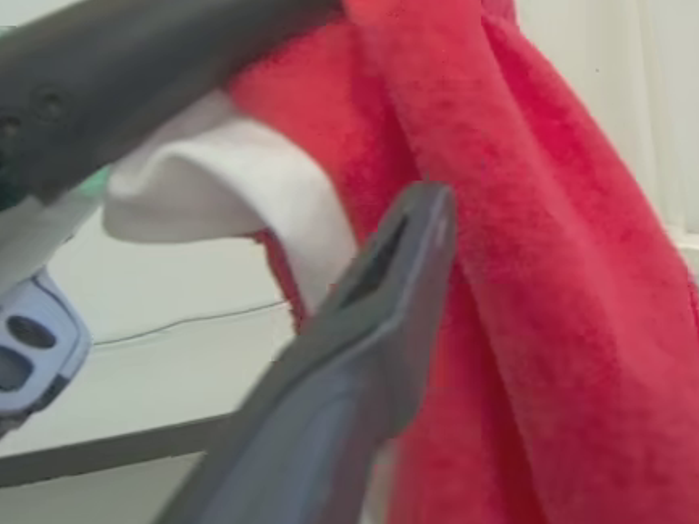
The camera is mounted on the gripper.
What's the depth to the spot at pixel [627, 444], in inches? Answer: 4.6 in
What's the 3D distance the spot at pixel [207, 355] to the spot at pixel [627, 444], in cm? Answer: 114.5 cm
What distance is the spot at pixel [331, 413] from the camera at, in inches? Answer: 3.0 in
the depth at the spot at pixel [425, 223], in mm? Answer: 97 mm
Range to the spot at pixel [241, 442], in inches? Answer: 3.0 in
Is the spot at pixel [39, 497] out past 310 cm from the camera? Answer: No
